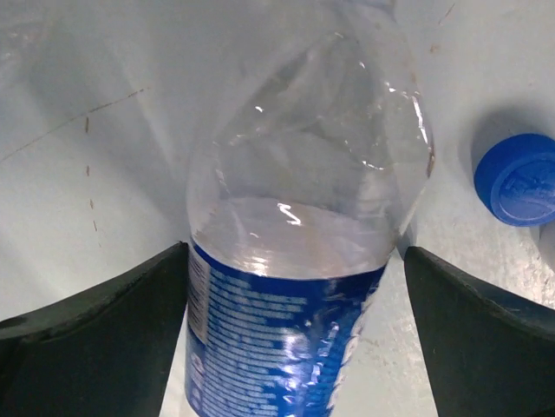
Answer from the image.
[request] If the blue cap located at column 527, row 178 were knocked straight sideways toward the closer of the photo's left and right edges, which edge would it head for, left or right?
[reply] right
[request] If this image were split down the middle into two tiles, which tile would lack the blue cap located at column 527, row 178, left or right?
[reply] left
